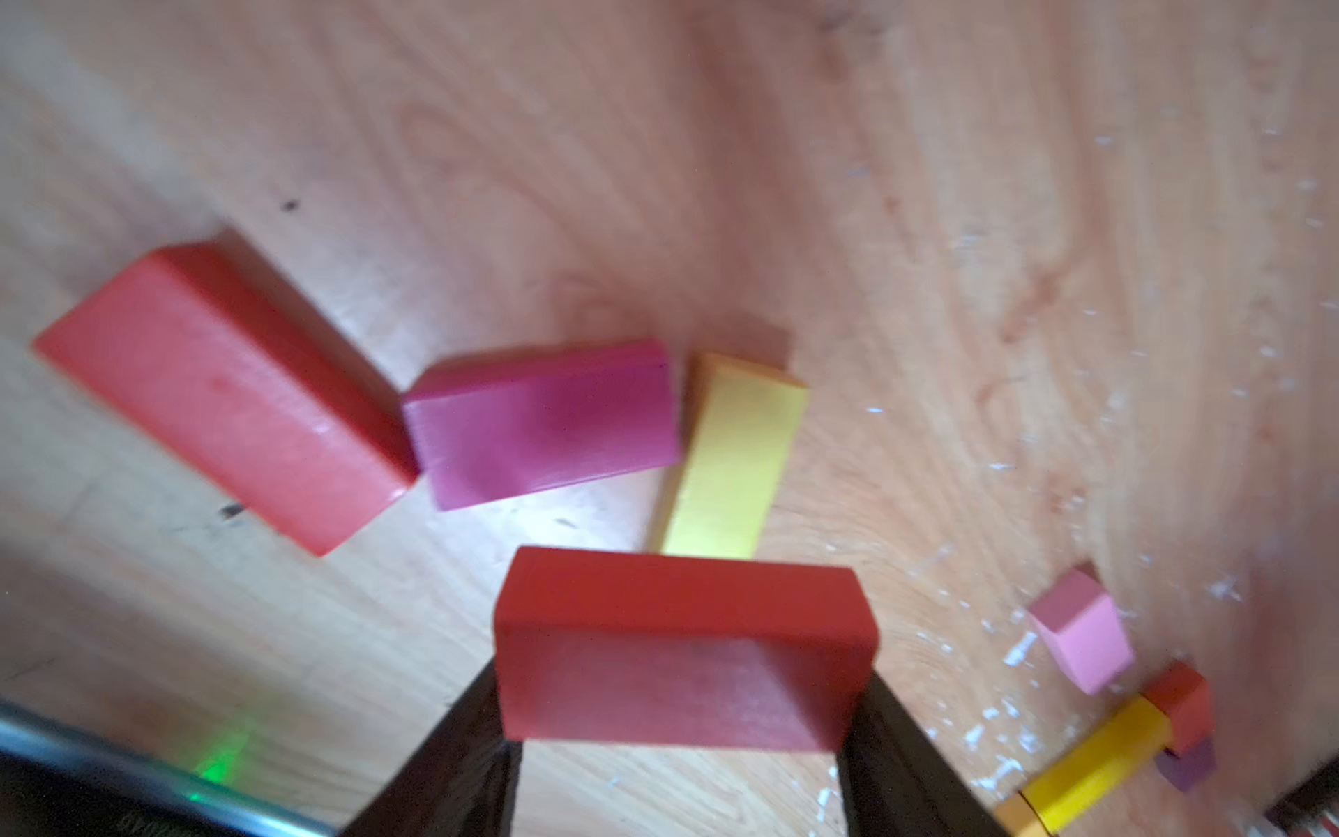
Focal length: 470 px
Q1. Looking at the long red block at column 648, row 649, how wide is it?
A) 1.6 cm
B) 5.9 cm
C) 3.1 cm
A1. C) 3.1 cm

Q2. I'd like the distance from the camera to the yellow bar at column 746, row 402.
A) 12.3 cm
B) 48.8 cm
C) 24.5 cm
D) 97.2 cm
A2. A) 12.3 cm

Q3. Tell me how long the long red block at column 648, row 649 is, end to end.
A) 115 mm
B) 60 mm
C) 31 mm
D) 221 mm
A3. B) 60 mm

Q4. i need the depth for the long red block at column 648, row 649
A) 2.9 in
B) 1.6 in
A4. A) 2.9 in

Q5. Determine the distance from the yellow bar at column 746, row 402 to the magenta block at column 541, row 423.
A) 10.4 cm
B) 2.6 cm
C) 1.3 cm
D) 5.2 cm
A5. D) 5.2 cm

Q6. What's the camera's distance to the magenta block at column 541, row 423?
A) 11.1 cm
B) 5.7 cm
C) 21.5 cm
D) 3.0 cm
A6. A) 11.1 cm

